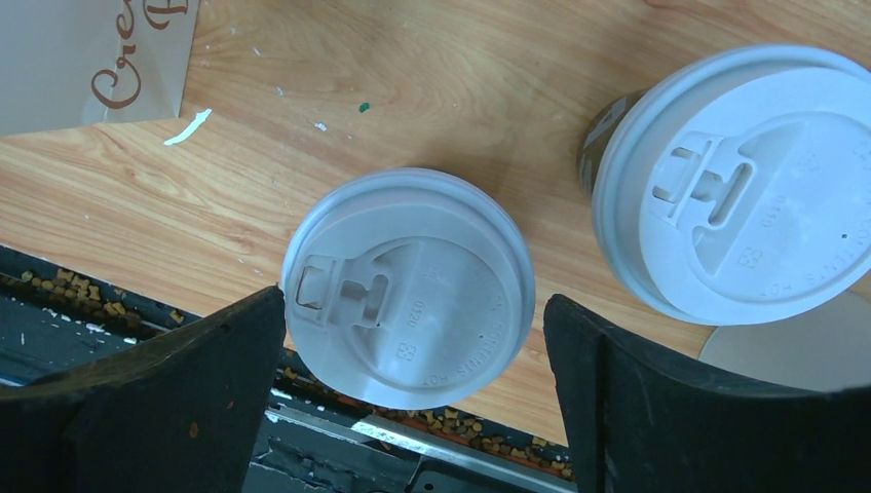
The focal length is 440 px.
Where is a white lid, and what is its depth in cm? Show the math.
Position in the image: (409, 279)
Opposite edges: (282, 288), (533, 288)
Apparent span = 533 - 282 = 251 px
Real span ≈ 8.3 cm
Depth = focal length · real span / apparent span = 440 · 8.3 / 251 = 14.5 cm
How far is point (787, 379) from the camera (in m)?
0.259
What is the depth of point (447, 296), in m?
0.142
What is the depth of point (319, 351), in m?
0.150
